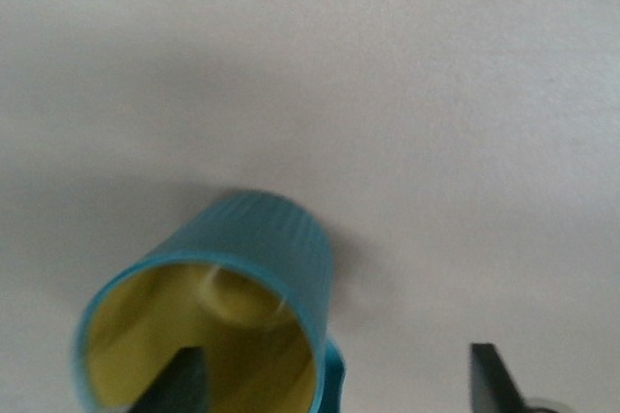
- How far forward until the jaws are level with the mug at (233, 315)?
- 83 mm.
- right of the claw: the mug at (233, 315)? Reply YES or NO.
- NO.
